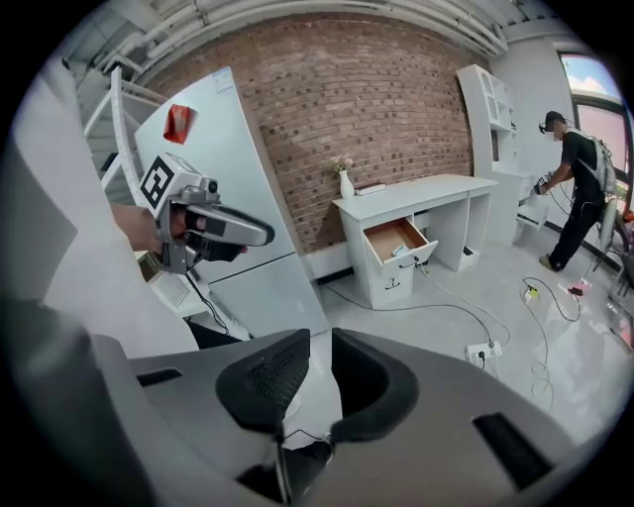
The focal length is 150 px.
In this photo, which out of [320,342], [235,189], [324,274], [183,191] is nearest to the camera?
[183,191]

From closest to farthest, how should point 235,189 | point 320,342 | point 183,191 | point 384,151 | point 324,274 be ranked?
point 183,191 < point 235,189 < point 320,342 < point 384,151 < point 324,274

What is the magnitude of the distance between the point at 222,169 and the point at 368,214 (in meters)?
0.67

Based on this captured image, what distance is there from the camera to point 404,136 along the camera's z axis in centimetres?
104.1

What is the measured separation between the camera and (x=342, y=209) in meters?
0.95

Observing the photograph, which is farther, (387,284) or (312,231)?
(312,231)

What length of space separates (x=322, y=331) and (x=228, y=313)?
2.160 ft

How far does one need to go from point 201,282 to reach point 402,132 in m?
1.91

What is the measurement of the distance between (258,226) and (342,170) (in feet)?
3.59

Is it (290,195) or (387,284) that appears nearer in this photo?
(387,284)

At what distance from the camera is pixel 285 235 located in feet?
2.17

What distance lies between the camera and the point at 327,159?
3.575ft

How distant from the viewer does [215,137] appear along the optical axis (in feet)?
1.41

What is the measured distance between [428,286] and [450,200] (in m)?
0.72

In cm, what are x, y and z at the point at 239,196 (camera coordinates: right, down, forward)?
(-31.4, -22.2, 55.5)

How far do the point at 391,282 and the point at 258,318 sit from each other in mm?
934

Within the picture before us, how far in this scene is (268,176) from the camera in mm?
622

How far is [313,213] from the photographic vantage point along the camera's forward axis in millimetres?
1274

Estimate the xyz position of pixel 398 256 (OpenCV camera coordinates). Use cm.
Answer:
(37.6, 2.8, 63.1)

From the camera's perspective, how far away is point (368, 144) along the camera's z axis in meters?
1.06

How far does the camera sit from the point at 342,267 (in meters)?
1.50

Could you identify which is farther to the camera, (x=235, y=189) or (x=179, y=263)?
(x=235, y=189)

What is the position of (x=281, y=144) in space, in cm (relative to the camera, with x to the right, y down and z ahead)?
(-26.2, -82.0, 99.3)
